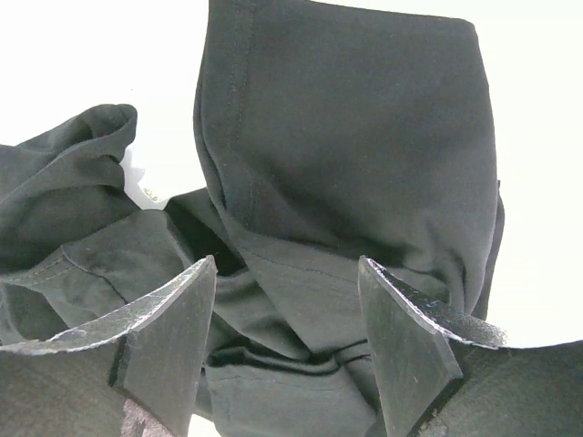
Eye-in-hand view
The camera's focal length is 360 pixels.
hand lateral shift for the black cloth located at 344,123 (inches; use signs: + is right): +1.2
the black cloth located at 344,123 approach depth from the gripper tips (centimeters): 7.4
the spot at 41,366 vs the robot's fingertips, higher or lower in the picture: lower
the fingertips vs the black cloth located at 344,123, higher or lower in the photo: lower
